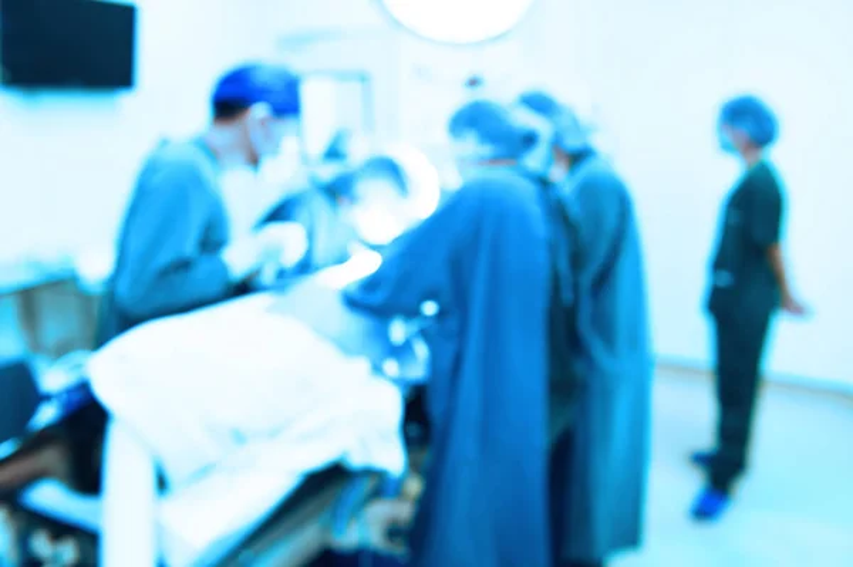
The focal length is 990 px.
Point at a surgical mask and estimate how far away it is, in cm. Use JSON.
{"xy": [269, 135], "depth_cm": 278.6}
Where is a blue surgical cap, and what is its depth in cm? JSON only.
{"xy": [260, 88], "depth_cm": 269.9}
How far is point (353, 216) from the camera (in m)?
3.059
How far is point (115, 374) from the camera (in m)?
2.055
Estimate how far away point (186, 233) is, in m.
2.593
